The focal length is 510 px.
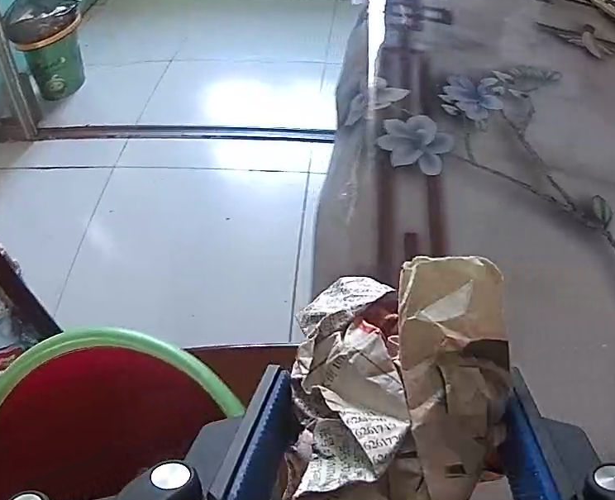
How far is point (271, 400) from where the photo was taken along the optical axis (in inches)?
4.06

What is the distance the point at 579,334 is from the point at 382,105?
23.4 centimetres

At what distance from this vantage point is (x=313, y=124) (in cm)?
154.3

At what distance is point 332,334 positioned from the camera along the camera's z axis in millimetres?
108

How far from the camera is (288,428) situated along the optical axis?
10.5 cm

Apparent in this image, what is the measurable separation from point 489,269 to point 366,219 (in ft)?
0.730

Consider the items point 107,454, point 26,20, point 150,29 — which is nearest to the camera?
point 107,454

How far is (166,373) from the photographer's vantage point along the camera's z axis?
35.5 centimetres

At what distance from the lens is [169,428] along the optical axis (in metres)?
0.427

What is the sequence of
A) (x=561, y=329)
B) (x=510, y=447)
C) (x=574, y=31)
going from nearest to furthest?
(x=510, y=447)
(x=561, y=329)
(x=574, y=31)

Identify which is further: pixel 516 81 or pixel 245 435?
pixel 516 81

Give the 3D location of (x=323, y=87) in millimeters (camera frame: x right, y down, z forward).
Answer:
(44, -553, 1672)

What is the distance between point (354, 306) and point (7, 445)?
368 mm

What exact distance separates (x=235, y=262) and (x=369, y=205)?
92.6cm

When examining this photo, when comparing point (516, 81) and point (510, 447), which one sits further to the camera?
point (516, 81)

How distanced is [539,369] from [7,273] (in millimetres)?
492

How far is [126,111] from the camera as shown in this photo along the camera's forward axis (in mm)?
1612

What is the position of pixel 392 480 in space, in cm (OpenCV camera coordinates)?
(1.5, 4.4, 8.9)

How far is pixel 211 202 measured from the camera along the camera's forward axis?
4.428ft

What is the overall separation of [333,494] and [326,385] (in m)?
0.023

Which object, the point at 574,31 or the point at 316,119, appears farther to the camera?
the point at 316,119

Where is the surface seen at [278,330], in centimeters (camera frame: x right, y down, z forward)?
(-6.5, 17.5, 110.9)

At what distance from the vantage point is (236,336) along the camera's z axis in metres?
1.104
